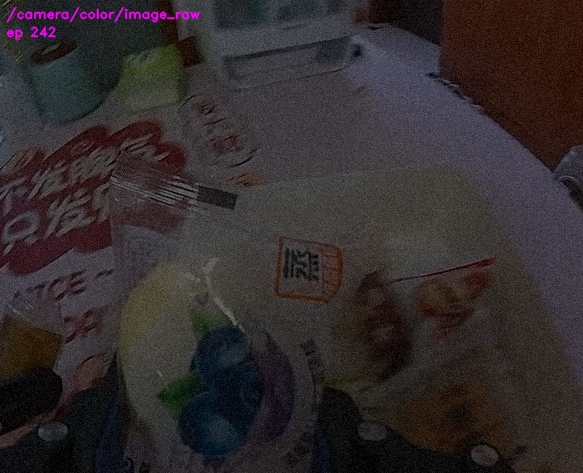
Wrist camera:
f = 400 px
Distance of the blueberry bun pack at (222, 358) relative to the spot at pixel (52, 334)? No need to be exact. About 0.08 m.
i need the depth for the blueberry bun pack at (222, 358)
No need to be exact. Close to 0.09 m.
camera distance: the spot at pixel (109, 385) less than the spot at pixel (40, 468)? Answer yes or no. No.
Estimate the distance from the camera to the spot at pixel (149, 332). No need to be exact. It's 0.09 m away.
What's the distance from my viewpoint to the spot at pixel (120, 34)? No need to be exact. It's about 0.64 m away.
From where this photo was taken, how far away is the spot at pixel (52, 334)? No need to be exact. Estimated at 0.12 m.
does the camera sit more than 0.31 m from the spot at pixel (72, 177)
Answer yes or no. Yes.
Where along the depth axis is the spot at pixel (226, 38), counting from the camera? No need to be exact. Somewhere near 0.53 m.
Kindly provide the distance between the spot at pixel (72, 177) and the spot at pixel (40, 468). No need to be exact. About 0.52 m.
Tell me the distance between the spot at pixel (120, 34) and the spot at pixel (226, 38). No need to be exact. It's about 0.28 m.
